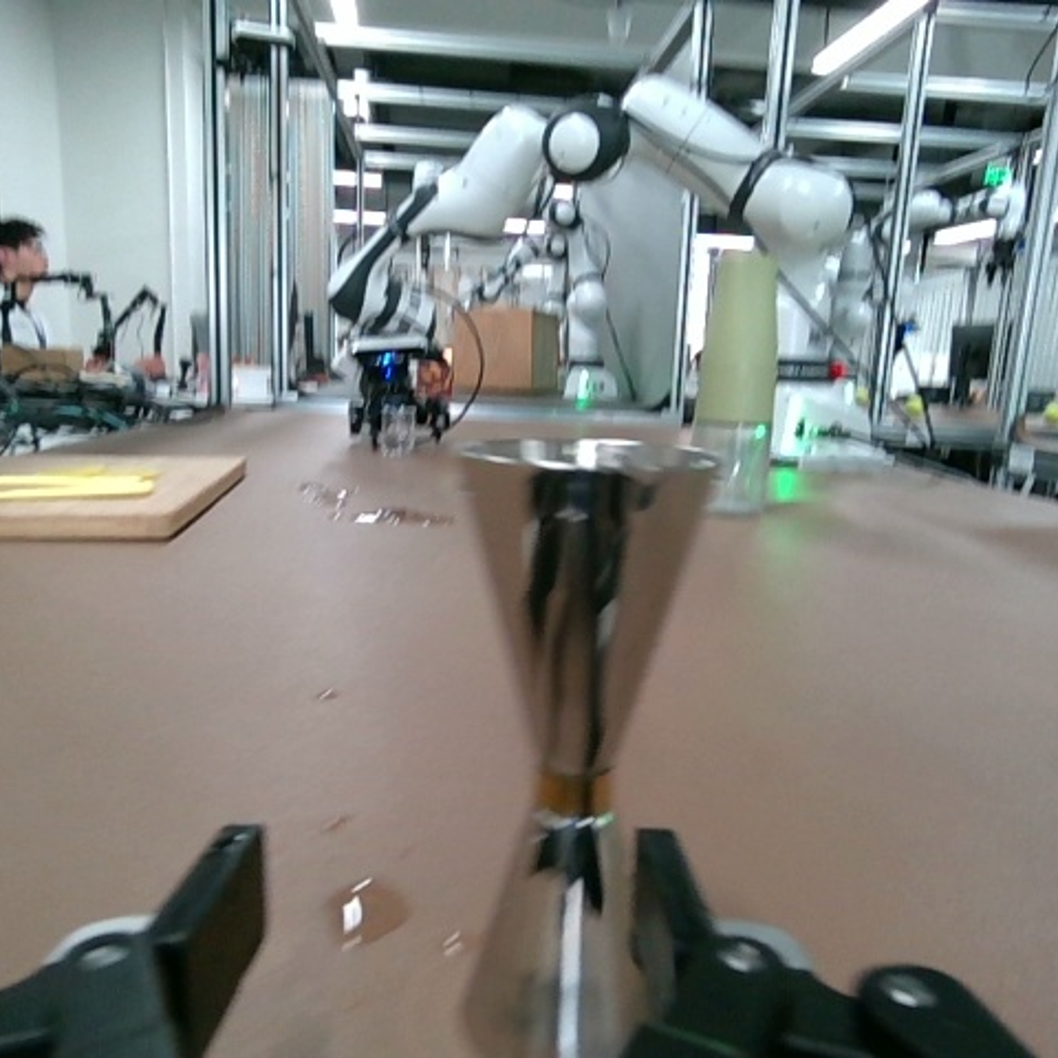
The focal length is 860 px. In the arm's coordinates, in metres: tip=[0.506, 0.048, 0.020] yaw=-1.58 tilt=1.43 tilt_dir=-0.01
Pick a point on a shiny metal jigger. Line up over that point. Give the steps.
Shiny metal jigger: pixel (580, 728)
Where the gripper would land: (448, 1015)
Error right in the picture ≈ 0.024 m
Error up in the picture ≈ 0.003 m
Picture right, in the arm's axes = (cos(yaw), sin(yaw)) = (cos(-1.58), sin(-1.58)) = (-0.009, -1.000)
Picture up, in the arm's axes = (-sin(yaw), cos(yaw)) = (1.000, -0.009)
Move = error right · picture right + error up · picture up = 0.024 · (-0.009, -1.000) + 0.003 · (1.000, -0.009) = (0.003, -0.024) m
New position = tip + move = (0.506, 0.048) + (0.003, -0.024) = (0.509, 0.024) m
Length of the move = √(0.003² + (-0.024)²) = 0.024 m
Lined up already (within 0.02 m)? 0.024 ≥ 0.02, so no
